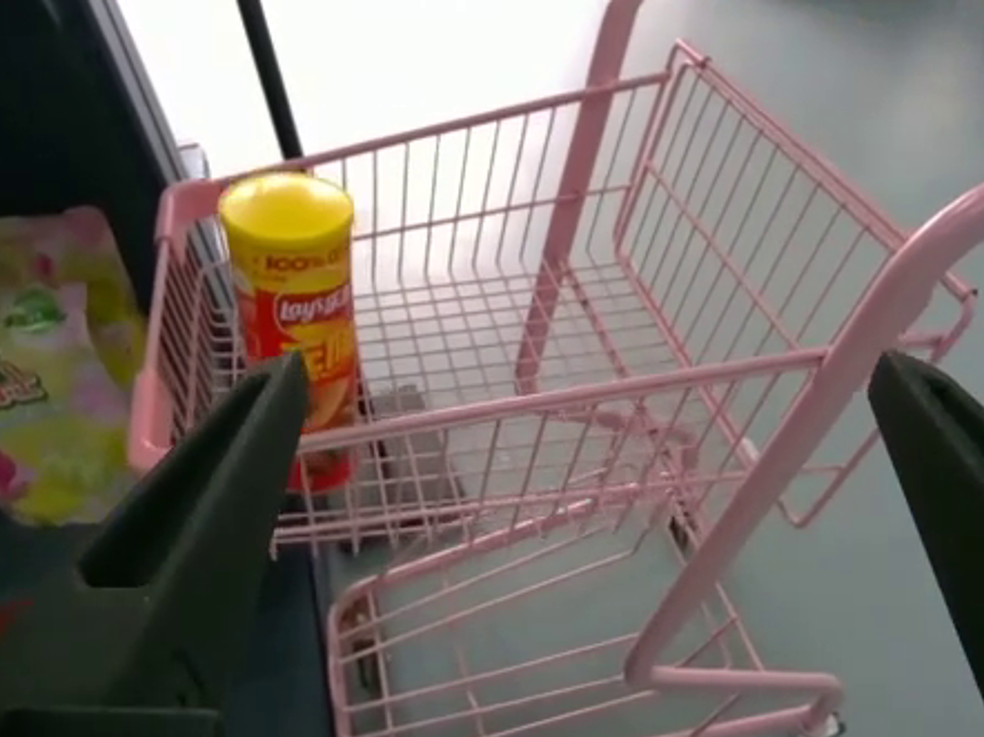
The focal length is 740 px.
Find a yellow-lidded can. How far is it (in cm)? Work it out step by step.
Location: (288, 212)
Opposite edges: (240, 303), (351, 299)
Span in pixels = √((351 - 240)² + (303 - 299)²) = 111 px
True span ≈ 6.0 cm
Distance from the camera = focal length × true span / span in pixels = 740 × 6.0 / 111 = 40.0 cm
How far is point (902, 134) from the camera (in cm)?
221.5
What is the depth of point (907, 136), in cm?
220.6
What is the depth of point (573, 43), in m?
2.632
